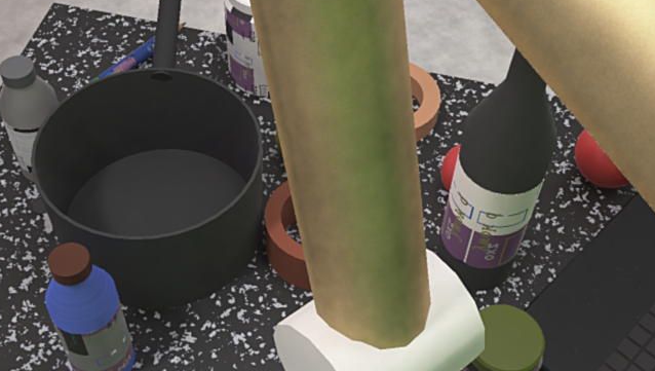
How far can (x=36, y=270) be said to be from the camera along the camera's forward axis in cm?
84.3

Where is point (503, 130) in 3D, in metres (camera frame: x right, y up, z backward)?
(0.137, 0.043, -0.689)

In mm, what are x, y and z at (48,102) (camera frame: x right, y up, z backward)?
(-260, 78, -843)

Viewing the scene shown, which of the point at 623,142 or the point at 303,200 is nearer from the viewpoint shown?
the point at 623,142

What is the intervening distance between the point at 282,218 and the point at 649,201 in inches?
24.17

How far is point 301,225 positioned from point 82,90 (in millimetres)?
409

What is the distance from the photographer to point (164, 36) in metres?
0.872

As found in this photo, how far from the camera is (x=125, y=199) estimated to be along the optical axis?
89.4 centimetres

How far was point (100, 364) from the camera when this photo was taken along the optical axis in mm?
739

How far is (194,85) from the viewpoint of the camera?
2.827 feet

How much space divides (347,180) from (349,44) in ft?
0.256

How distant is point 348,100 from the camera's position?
42.5 centimetres

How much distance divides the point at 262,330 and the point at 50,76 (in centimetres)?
40.2

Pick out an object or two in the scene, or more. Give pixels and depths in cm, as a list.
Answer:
- jar (498, 370): 67.3 cm
- pot (155, 173): 91.6 cm
- bottle (498, 178): 71.4 cm

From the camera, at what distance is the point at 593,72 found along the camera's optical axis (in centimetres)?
25.0

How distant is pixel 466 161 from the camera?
731mm
